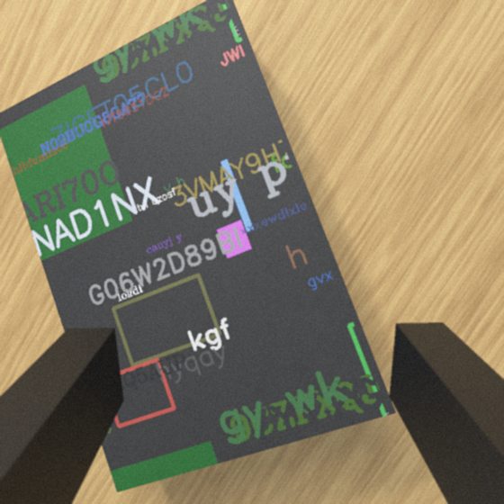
Right now, the book is 6.8 centimeters from the gripper tips.
The gap between the jaw tips and the point at (307, 220) is about 6.5 centimeters.
In the plane perpendicular to the gripper's axis, the tool must move to align with the point at (472, 124) by 9.5 centimeters right and 6.6 centimeters up.
Lining up the fingers on the point at (22, 141) means moving them 10.8 centimeters left and 5.9 centimeters up.
In the gripper's forward direction, the gap from the tips to the point at (472, 124) measures 8.1 centimeters.
